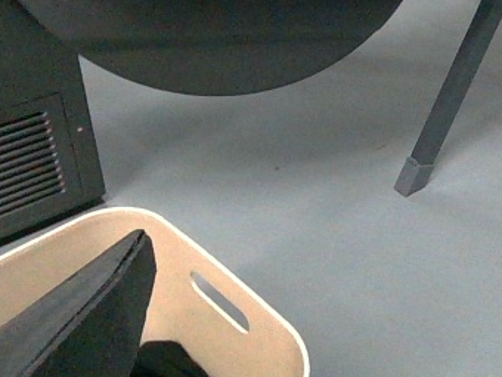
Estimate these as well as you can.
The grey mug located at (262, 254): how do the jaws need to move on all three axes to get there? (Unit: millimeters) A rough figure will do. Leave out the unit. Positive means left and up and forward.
Not in view

Give the pixel coordinates of the cream hamper.
(279, 333)

